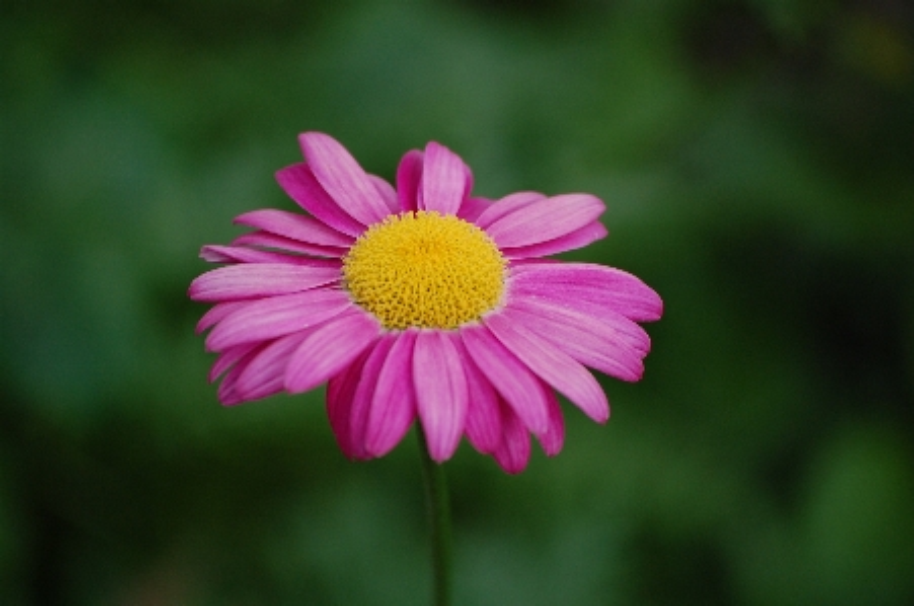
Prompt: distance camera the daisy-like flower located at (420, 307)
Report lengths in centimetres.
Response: 20.9 centimetres

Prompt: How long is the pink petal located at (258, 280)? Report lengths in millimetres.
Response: 20 millimetres

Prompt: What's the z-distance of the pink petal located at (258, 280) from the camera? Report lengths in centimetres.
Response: 20.8 centimetres

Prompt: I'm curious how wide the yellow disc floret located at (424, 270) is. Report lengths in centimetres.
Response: 2.1 centimetres

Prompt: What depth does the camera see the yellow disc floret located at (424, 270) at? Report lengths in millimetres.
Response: 211 millimetres

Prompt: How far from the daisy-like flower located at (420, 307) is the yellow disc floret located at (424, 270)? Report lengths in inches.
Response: 0.2 inches

